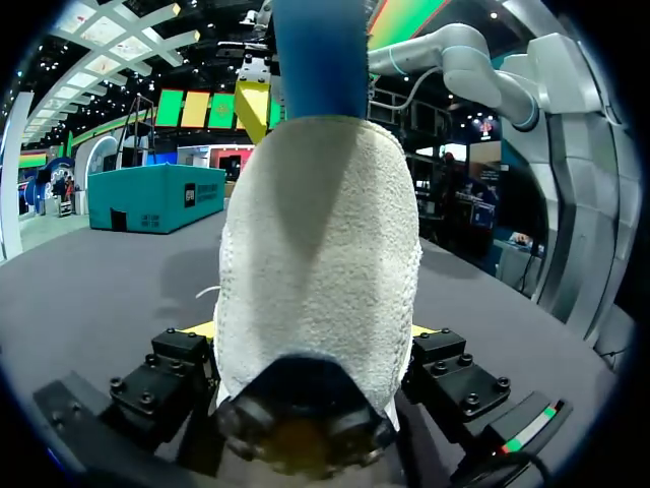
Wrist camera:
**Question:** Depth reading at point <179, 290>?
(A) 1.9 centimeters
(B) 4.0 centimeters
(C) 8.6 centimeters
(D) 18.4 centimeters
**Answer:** (D)

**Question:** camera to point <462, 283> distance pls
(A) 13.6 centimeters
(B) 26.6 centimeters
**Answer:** (B)

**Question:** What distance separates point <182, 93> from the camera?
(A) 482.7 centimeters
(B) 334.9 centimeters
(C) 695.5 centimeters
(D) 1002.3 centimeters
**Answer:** (B)

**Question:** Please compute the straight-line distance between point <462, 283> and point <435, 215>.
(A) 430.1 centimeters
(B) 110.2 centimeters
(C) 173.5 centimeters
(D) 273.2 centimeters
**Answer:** (D)

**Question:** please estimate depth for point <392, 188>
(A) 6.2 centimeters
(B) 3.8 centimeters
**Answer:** (A)

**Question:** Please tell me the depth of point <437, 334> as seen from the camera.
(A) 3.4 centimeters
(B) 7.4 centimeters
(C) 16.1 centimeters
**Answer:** (B)

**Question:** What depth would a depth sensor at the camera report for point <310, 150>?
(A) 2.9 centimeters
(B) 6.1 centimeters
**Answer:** (B)

